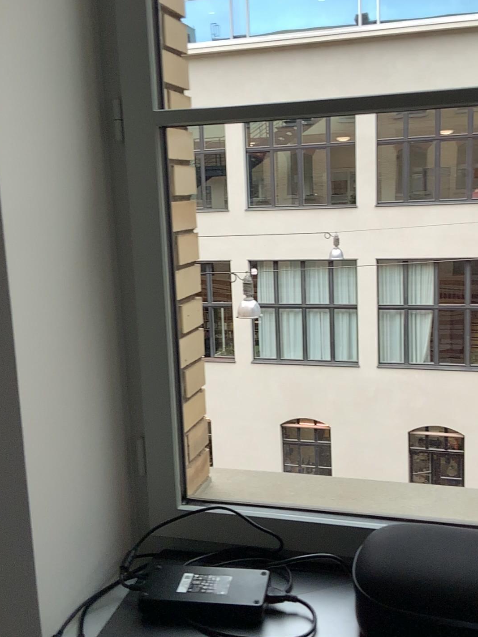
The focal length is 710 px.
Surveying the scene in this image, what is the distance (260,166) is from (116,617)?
346cm

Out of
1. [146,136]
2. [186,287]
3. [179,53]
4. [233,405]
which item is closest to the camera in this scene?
[146,136]

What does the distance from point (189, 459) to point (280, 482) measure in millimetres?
205

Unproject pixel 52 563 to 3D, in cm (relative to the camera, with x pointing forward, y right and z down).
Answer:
(112, -29, 38)

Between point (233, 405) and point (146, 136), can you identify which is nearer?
point (146, 136)

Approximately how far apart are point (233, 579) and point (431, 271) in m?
1.73

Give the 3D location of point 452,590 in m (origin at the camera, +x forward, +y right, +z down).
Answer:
(0.97, 0.29, 0.37)

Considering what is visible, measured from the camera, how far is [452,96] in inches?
42.1

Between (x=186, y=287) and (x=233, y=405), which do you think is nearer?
(x=186, y=287)

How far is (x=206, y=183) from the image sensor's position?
3743 millimetres

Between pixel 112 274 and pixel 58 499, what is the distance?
0.39 meters

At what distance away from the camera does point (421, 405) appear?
2607mm

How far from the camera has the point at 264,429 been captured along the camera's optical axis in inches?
97.8

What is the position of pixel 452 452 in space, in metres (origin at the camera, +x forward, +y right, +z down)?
(1.96, 0.59, 0.37)

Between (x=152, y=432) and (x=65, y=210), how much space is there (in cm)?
43

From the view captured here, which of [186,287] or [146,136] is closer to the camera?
[146,136]

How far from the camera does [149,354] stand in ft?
4.20

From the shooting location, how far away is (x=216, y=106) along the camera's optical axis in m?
1.14

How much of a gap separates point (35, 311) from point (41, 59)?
1.23ft

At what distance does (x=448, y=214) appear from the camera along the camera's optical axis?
2364mm

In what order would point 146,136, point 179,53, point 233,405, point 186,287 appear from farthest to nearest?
point 233,405, point 186,287, point 179,53, point 146,136

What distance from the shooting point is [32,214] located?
3.43 ft

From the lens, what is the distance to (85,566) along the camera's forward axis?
122cm
